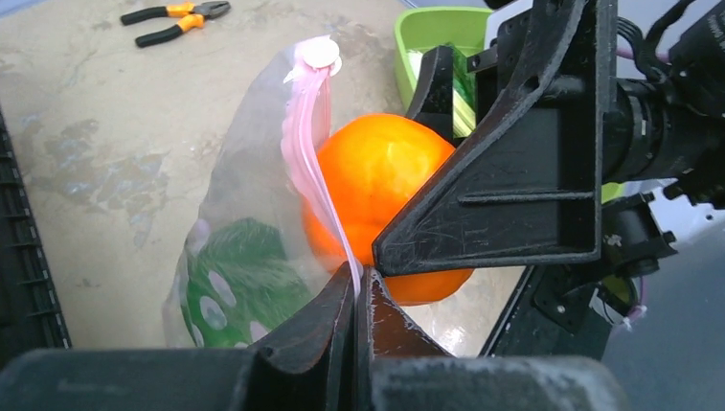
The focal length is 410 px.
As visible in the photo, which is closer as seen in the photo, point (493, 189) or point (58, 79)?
point (493, 189)

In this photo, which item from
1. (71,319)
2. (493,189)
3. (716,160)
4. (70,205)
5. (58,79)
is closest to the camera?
(493,189)

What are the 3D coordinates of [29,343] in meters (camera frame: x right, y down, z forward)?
(-0.219, 0.091, 0.281)

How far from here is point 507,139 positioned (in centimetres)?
14.7

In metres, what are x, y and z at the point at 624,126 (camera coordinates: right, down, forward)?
(0.122, -0.036, 0.185)

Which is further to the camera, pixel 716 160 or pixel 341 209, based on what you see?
pixel 716 160

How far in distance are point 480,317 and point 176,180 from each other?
394 millimetres

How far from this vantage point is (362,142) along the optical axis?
0.157m

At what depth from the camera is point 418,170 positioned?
0.154 metres

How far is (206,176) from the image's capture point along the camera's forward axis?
0.493 meters

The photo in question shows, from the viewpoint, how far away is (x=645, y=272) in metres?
0.437

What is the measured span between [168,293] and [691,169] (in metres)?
0.443

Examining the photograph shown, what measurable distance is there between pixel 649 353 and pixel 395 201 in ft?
1.839

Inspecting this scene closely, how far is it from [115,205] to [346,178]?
397 mm

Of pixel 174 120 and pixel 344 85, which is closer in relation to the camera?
pixel 174 120

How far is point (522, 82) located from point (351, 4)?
0.620m

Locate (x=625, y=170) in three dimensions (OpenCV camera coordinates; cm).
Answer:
(13.3, -1.8, 20.0)

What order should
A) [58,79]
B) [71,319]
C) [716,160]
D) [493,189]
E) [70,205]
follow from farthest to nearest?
[58,79] → [70,205] → [71,319] → [716,160] → [493,189]

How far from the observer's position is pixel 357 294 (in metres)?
0.113

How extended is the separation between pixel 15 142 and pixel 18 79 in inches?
3.38

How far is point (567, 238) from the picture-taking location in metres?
0.152

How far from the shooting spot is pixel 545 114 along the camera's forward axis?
150mm

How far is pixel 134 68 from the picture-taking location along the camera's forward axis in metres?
0.534
